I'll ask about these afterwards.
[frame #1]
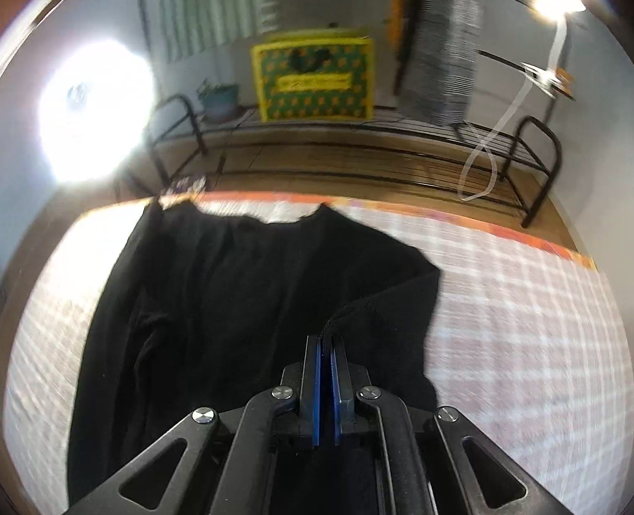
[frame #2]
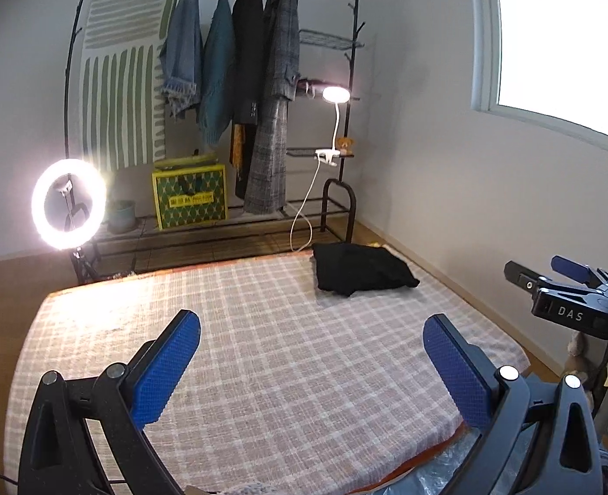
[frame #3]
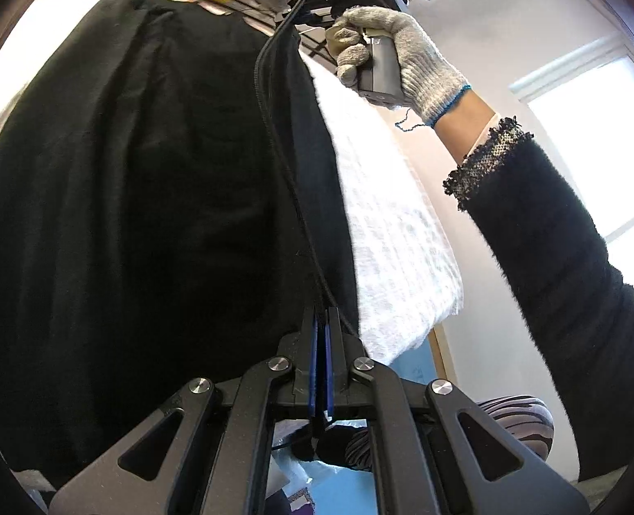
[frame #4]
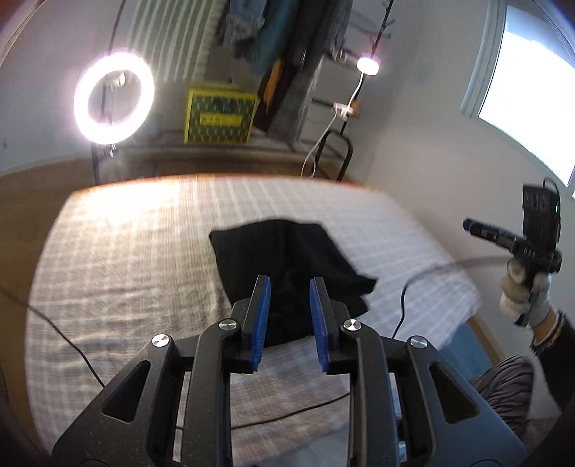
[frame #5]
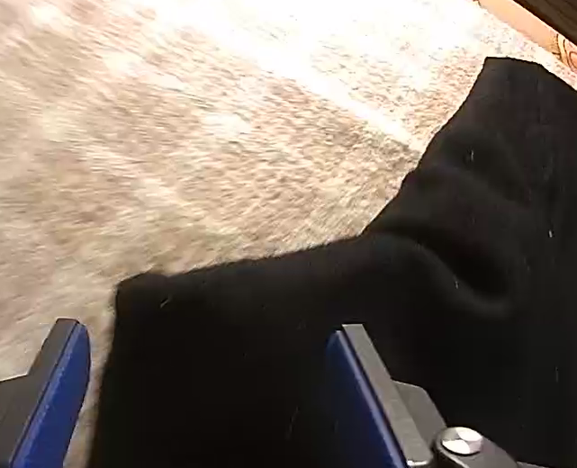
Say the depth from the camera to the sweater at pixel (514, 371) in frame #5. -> around 171 mm
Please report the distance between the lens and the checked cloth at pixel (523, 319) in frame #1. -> around 207 mm
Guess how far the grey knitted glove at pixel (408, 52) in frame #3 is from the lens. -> around 116 mm
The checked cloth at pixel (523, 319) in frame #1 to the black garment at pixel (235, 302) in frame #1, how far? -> around 305 mm
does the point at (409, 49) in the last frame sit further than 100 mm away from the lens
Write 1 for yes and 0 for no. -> 1
